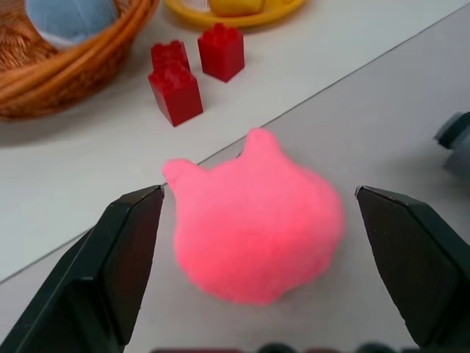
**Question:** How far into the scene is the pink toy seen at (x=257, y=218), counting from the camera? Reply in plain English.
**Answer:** The camera is separated from the pink toy seen at (x=257, y=218) by 14.1 cm.

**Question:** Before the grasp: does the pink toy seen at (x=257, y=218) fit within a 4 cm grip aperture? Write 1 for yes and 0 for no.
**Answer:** 0

